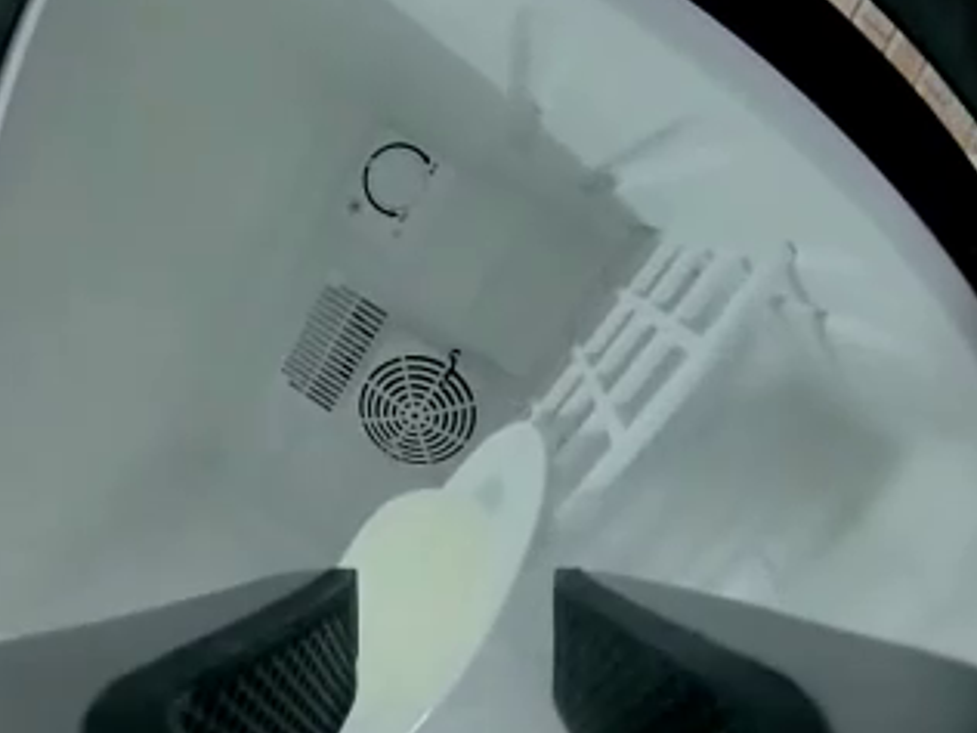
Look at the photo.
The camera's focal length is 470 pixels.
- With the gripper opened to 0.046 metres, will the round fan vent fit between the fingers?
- Nope.
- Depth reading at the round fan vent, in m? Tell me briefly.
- About 0.306 metres from the camera.
